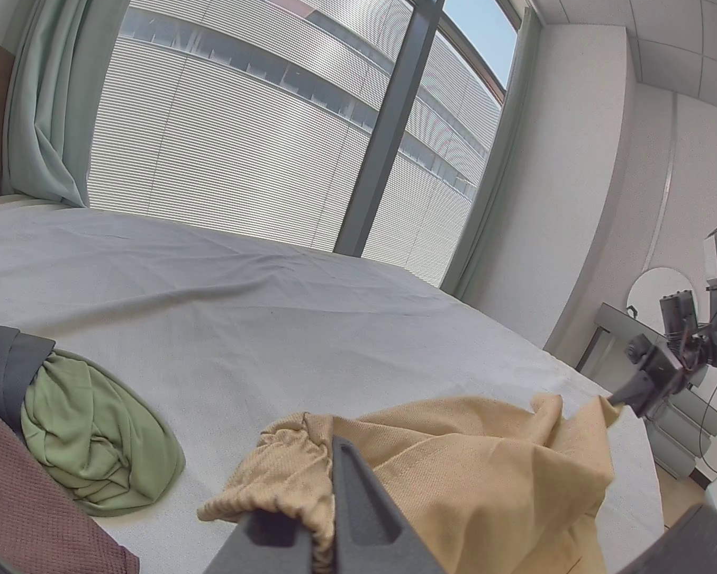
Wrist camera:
[request] Any idea how far point (435, 188) is from point (533, 299)?
(1) 4.16 m
(2) 8.36 m
(3) 1.03 m
(4) 2.07 m
[reply] 3
[request] Camera-to-point (429, 167) range?
(1) 1.65 m
(2) 3.29 m
(3) 6.56 m
[reply] 1
[request] How far from the camera would you say point (160, 121) is?
(1) 1.08 m
(2) 0.52 m
(3) 0.75 m
[reply] 3
[request] Depth estimate for point (469, 119), please.
(1) 0.97 m
(2) 0.54 m
(3) 1.74 m
(4) 3.12 m
[reply] 3
[request] Next, the distance between point (129, 247) and point (469, 119).
(1) 2.12 m
(2) 3.55 m
[reply] 1
[request] Relative to point (129, 247), how far back does point (435, 188) sit?
(1) 1.27 m
(2) 0.63 m
[reply] 1
[request] In this picture, how far from the camera is point (399, 243)?
(1) 1.74 m
(2) 1.18 m
(3) 0.80 m
[reply] 1
[request] Please estimate how far point (160, 121) lies from point (429, 167).
(1) 2.78 m
(2) 1.47 m
[reply] 2
